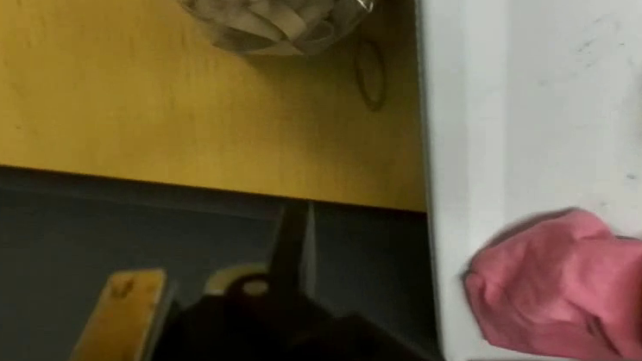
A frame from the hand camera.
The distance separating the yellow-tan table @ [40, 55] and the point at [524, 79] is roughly 17 in.
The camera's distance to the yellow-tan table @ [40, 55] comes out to 22 in.
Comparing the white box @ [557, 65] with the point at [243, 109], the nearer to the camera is the white box @ [557, 65].
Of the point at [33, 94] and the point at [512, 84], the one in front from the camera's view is the point at [512, 84].
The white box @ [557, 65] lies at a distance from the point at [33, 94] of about 18 in.
